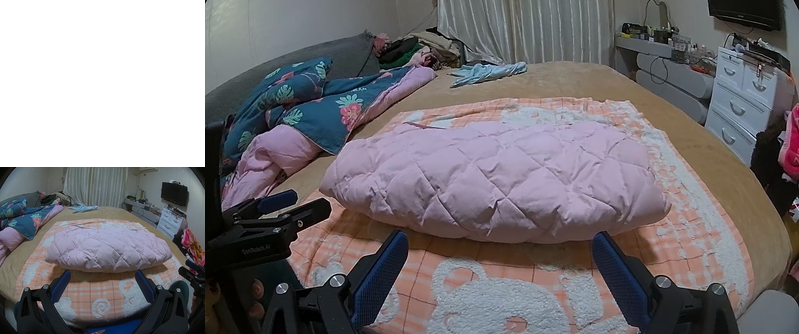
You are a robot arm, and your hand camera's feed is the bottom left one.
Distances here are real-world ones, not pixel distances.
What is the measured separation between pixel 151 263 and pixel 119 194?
9.820 ft

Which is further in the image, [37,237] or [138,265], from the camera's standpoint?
[37,237]

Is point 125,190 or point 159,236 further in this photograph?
point 125,190

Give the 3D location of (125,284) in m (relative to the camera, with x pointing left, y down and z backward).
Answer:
(-0.090, 0.139, -0.272)

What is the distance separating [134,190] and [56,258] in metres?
3.530

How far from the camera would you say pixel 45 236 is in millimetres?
518

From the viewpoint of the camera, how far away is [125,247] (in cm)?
28.6

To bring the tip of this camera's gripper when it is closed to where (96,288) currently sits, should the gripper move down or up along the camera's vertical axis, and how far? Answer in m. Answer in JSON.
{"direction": "down", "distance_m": 0.104}

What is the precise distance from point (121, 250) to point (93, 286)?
0.523 ft

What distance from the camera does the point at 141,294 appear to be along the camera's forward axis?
0.801 ft

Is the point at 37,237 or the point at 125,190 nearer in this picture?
the point at 37,237

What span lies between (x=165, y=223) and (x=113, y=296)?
171.0cm

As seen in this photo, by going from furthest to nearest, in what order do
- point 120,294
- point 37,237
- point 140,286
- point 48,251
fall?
point 37,237 → point 120,294 → point 48,251 → point 140,286

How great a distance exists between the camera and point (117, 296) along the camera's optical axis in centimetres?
23.9

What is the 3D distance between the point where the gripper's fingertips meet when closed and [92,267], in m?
0.121

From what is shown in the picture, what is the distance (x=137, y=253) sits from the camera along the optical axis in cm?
27.8

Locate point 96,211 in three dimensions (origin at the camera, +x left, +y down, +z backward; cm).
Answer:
(9.6, -59.8, -117.5)

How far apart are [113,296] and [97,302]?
5.9 centimetres

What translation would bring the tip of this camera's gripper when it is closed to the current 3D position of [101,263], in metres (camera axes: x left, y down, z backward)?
(0.002, 0.013, -0.118)

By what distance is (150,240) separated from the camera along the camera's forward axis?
36.4cm

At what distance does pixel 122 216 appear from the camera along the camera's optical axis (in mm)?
1081

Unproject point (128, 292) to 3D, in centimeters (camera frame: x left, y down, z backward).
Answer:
(-9.8, 16.3, -24.9)

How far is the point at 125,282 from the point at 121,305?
0.304 feet

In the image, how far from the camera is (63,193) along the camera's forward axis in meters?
1.919

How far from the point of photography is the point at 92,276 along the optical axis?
0.286m

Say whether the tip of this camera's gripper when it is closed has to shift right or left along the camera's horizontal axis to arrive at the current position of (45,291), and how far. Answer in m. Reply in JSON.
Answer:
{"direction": "left", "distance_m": 0.056}

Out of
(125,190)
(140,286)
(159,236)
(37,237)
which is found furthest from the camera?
(125,190)
